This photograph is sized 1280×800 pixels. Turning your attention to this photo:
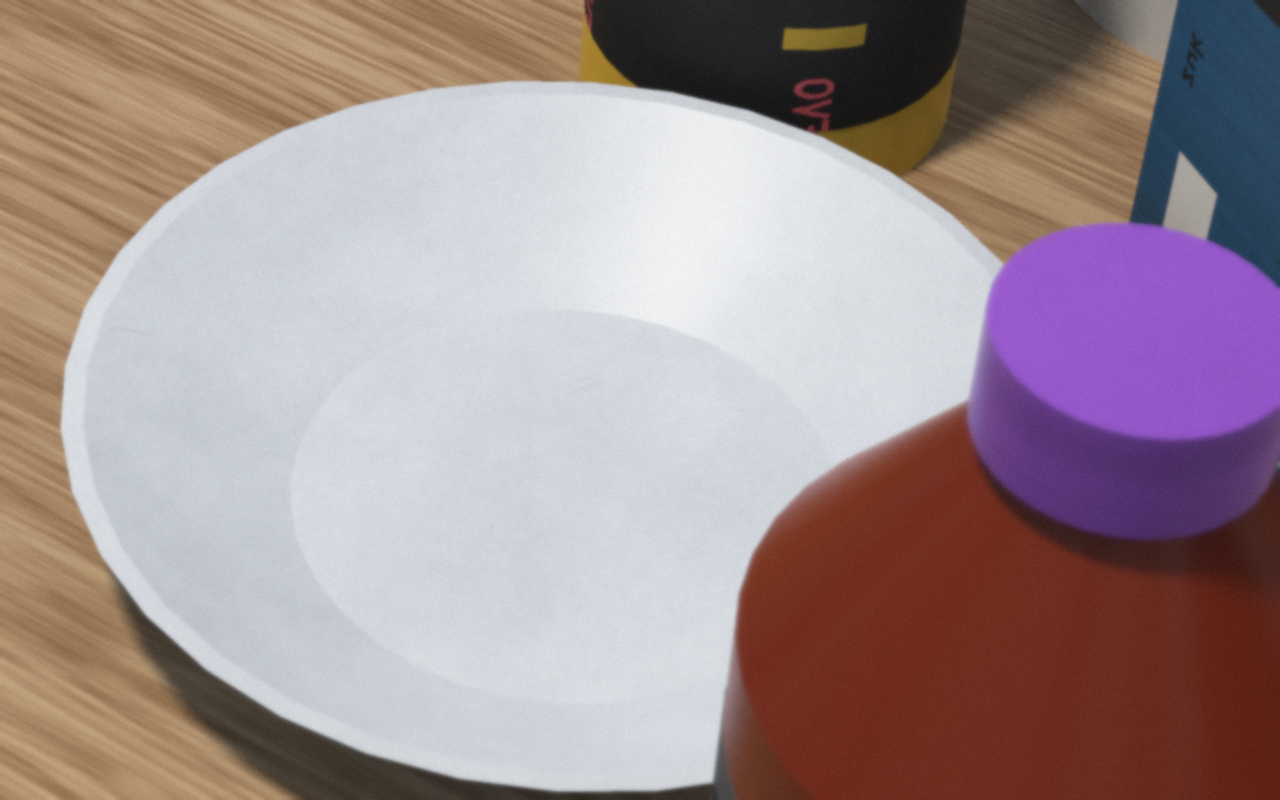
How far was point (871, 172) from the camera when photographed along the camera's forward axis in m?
0.54

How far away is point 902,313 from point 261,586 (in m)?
0.11

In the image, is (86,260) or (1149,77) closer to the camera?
(86,260)

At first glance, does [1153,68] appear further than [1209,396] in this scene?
Yes

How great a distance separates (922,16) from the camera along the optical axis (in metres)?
0.56

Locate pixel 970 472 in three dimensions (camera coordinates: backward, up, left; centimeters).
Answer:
(-34.4, -0.7, -3.2)

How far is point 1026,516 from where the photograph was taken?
0.34 metres

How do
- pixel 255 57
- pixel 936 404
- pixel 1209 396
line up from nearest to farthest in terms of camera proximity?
pixel 1209 396
pixel 936 404
pixel 255 57

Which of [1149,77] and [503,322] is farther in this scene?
[1149,77]

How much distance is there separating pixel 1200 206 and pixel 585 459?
9.8 cm

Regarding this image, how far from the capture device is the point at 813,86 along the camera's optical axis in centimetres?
55.6

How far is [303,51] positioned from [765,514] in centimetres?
13.0

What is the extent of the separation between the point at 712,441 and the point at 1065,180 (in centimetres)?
9.1

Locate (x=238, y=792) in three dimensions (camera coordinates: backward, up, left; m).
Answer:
(-0.476, -0.052, 0.054)

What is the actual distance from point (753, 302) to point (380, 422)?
0.06 metres

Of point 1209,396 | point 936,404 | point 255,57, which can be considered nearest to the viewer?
point 1209,396

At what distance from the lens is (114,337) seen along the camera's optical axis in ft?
1.66

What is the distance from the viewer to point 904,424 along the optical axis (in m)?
0.52

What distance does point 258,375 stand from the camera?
0.52 metres

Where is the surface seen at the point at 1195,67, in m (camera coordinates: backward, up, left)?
(-0.516, 0.048, -0.080)

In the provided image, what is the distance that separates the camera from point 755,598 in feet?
1.19

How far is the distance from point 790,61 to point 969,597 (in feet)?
0.73

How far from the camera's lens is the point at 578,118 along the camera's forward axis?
0.55 meters
